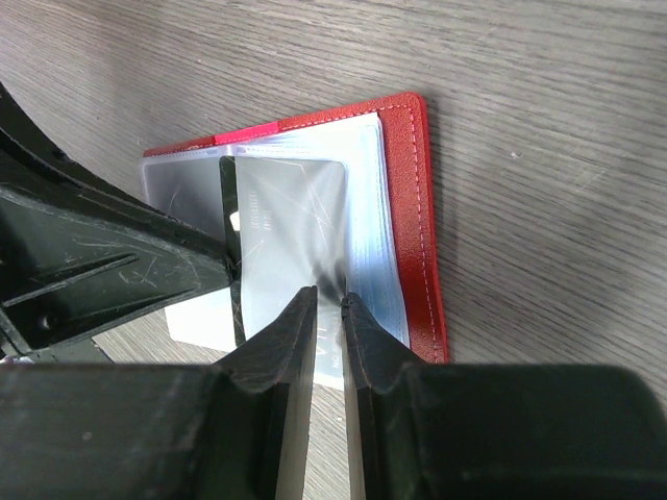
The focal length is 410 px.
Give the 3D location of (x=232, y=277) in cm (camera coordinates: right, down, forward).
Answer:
(-4.2, 1.2, 16.8)

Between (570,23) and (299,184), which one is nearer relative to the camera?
(570,23)

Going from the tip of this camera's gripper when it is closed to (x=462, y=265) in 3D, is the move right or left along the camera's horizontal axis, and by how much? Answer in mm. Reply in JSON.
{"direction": "right", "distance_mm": 43}

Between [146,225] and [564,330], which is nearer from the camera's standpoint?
[564,330]

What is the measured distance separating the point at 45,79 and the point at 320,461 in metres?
0.291

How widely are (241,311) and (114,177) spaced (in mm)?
134

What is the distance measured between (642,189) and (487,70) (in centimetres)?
4.9

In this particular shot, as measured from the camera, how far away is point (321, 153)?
0.450 feet

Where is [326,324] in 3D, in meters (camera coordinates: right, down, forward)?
(-0.003, 0.028, 0.155)

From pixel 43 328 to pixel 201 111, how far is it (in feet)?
0.361

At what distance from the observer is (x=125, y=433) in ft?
0.101

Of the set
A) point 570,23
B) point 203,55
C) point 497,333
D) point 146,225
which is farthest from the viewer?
point 203,55

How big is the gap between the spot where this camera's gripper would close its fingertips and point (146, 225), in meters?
0.074

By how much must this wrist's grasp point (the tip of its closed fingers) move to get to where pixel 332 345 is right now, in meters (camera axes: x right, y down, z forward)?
(0.002, 0.019, 0.008)

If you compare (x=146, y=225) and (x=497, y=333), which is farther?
(x=146, y=225)

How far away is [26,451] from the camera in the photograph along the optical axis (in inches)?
1.19

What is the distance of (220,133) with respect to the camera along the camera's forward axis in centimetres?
18.0

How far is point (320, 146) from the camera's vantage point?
0.449 feet

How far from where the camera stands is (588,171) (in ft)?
0.337

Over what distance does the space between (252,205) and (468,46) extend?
91mm

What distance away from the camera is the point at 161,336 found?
0.822ft

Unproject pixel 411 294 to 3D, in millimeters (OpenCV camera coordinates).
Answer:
(25, 14, 133)

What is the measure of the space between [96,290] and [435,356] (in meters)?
0.130

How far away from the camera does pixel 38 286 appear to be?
5.84 inches

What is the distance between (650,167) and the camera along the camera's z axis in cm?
9.5

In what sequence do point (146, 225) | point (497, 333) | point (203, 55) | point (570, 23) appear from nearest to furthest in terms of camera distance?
point (570, 23)
point (497, 333)
point (146, 225)
point (203, 55)

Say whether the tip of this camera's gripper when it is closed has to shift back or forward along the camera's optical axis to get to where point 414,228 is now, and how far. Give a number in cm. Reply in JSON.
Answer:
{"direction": "back", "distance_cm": 2.4}
